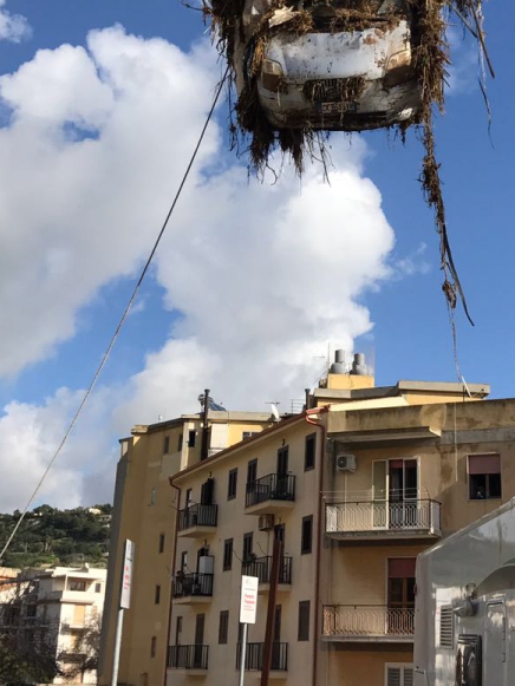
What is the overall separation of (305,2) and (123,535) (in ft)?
165

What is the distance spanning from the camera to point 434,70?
26.1 ft

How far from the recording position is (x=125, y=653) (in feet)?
171

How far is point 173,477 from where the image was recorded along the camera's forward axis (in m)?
49.4

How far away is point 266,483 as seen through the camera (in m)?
37.2

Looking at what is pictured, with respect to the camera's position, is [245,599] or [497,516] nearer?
[497,516]

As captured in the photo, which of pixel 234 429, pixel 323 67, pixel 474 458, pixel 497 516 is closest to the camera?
pixel 497 516

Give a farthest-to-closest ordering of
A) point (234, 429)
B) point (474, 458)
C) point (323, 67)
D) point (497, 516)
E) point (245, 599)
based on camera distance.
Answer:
point (234, 429)
point (474, 458)
point (245, 599)
point (323, 67)
point (497, 516)

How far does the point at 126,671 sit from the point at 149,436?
1094cm

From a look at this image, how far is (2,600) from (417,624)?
217 feet

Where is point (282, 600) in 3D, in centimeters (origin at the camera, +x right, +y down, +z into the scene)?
(85, 802, 3511)

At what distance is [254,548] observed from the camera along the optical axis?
38.9 metres

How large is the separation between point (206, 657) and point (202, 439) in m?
11.5

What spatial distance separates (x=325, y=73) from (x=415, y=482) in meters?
24.4

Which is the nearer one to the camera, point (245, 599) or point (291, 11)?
point (291, 11)

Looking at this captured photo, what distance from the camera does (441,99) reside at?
26.4 feet

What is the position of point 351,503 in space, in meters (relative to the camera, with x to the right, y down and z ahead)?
(2.73, 4.57, 31.65)

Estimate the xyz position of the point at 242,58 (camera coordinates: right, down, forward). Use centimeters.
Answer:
(-12, -231, 864)

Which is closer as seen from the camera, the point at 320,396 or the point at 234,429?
the point at 320,396

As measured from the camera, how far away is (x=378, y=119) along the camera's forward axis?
26.9ft

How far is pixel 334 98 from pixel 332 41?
0.43 metres

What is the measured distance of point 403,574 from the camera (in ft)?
102

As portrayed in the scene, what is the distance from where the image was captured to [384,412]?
3198 cm
